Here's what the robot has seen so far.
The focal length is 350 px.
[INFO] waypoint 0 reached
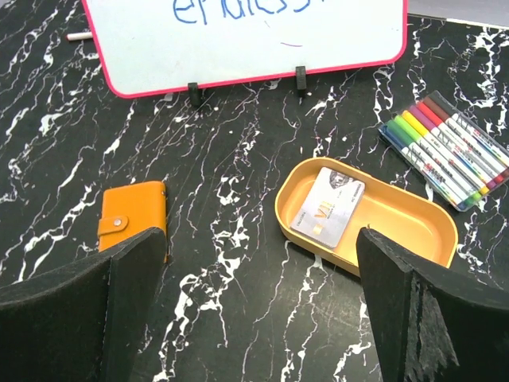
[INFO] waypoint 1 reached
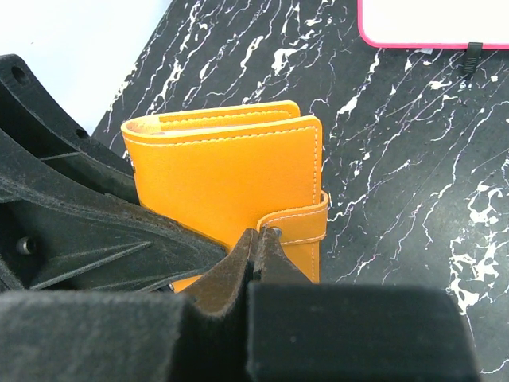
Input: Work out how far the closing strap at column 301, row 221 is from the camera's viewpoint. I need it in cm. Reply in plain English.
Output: Roughly 15.1 cm from the viewpoint.
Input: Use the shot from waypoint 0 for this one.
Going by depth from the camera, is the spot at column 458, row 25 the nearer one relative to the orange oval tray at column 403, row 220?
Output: No
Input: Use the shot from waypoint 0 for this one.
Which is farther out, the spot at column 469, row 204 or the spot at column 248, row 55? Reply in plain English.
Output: The spot at column 248, row 55, it's more distant.
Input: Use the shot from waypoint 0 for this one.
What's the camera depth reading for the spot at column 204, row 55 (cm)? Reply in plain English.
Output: Roughly 47.8 cm.
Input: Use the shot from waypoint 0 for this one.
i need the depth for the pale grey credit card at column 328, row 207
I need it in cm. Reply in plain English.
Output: Roughly 38.7 cm.
